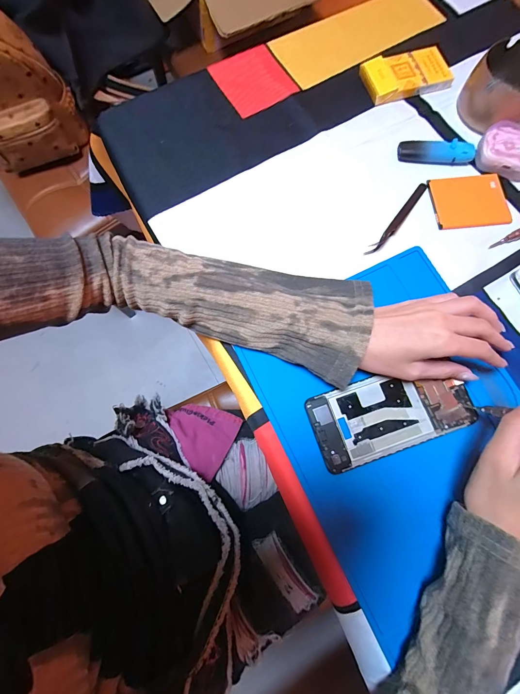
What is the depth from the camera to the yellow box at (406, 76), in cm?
39.4
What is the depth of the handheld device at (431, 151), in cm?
36.5
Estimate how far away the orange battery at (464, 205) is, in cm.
35.5
